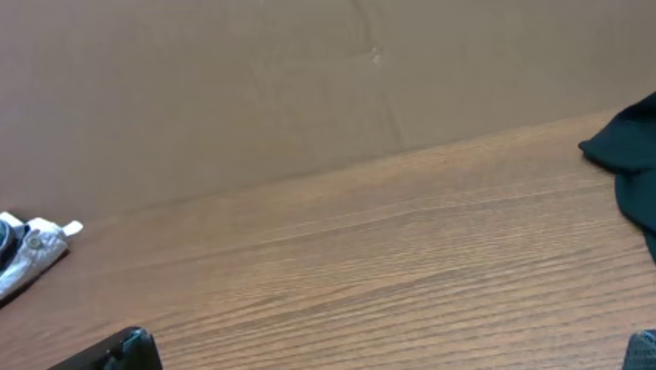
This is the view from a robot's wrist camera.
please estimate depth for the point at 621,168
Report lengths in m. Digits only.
0.420
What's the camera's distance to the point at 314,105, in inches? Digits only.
24.7
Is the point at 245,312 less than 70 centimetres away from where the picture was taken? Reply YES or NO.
YES
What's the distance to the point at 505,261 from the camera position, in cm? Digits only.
38.7
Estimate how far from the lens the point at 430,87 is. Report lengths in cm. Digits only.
58.4
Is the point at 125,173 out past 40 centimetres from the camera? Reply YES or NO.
YES
